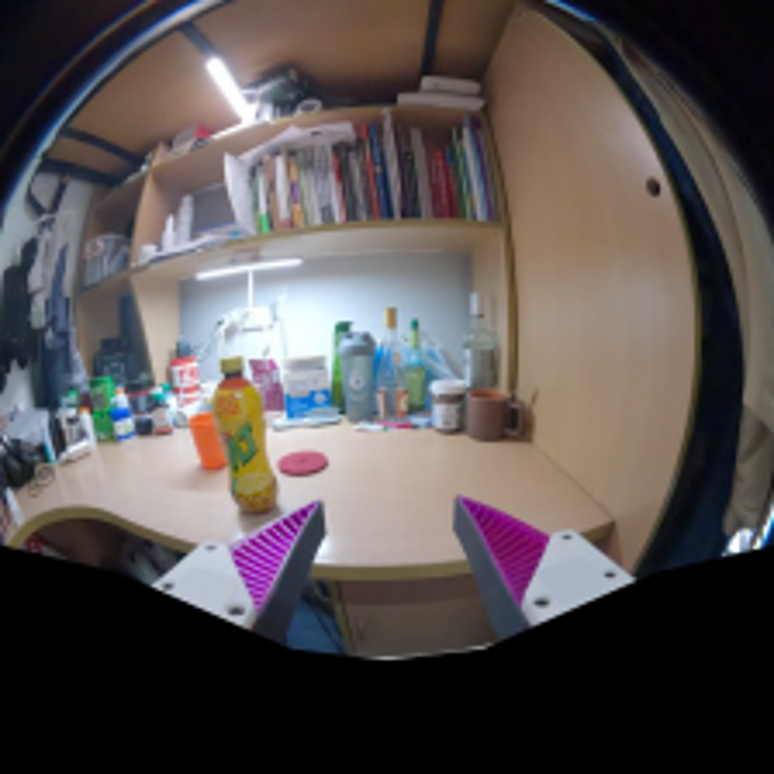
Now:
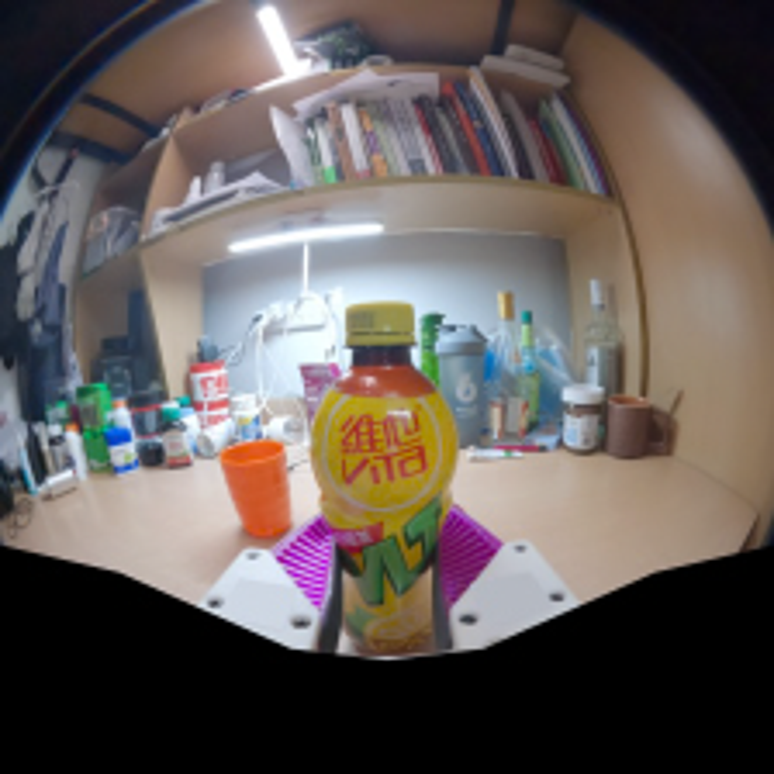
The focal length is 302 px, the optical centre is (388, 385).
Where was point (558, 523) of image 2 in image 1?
[382, 473]
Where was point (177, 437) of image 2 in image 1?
[162, 413]
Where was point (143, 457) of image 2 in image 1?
[138, 428]
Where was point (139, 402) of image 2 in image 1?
[133, 389]
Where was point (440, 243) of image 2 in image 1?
[361, 261]
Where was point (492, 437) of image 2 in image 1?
[379, 416]
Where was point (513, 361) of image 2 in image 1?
[393, 360]
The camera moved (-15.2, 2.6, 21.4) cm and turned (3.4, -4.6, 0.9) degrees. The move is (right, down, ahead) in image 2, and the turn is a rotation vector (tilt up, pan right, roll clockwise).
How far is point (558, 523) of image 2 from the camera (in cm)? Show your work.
In image 1: (382, 473)
Lens distortion: too large to triangulate
Depth ≈ 26.1 cm
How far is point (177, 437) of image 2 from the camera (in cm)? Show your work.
In image 1: (162, 413)
Lens distortion: too large to triangulate
Depth ≈ 44.7 cm
